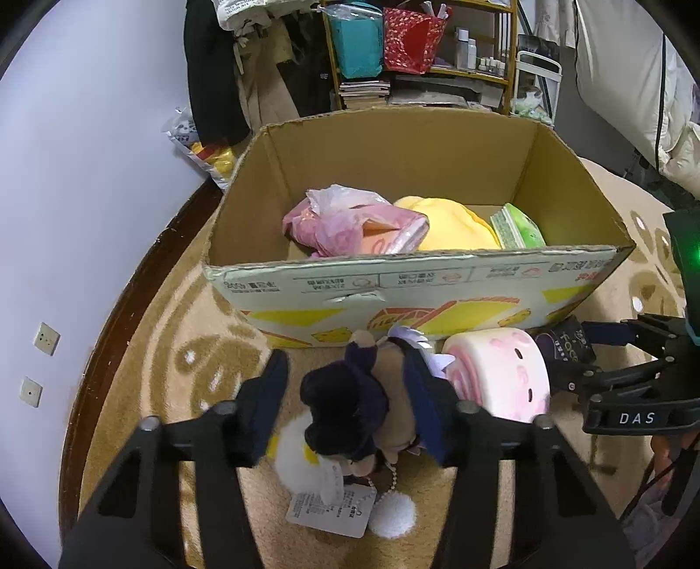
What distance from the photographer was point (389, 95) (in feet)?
2.83

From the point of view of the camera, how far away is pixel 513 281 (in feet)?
0.38

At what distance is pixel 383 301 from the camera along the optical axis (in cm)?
13.1

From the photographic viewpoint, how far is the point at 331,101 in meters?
0.92

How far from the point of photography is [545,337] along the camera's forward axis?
0.524 feet

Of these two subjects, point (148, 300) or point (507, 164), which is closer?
point (507, 164)

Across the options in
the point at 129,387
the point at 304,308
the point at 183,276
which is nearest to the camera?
the point at 304,308

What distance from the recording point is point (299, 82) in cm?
83.7

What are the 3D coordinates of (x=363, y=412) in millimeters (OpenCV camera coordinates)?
(7, 51, 100)

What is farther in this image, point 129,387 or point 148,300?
point 148,300

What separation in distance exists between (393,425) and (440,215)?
5.84 inches

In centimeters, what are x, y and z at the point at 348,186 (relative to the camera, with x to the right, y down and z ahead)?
(0.3, -9.1, 23.7)

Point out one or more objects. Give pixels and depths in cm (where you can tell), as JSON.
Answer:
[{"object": "plush doll", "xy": [362, 407], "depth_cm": 10.0}, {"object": "white wall", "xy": [88, 174]}, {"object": "pink bag", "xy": [345, 228], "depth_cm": 14.4}, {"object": "pink-and-white roll-cake plush", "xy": [502, 372], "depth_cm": 12.3}, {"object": "cardboard box", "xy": [416, 293], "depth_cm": 12.4}, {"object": "green pack", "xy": [516, 228], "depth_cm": 17.6}]

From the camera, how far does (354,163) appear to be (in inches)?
8.50

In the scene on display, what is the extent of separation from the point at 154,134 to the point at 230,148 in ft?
1.08

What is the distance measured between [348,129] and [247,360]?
0.20 metres

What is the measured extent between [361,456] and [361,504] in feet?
0.23

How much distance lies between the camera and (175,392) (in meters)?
0.19
